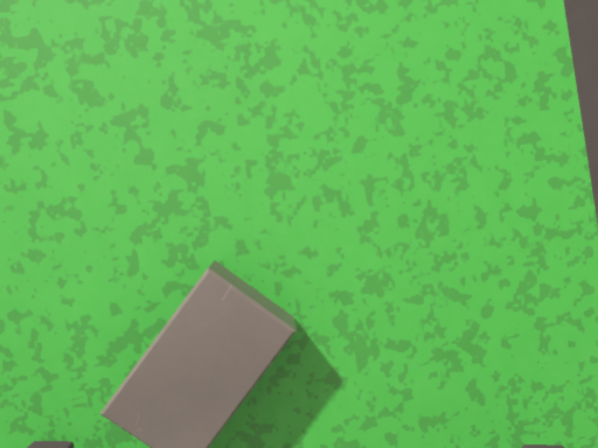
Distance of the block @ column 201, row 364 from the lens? It's about 9.1 cm away.
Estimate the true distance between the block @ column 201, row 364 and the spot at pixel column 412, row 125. Roughly 6.8 cm in a straight line.
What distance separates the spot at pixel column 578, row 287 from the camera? It's about 10.7 cm away.
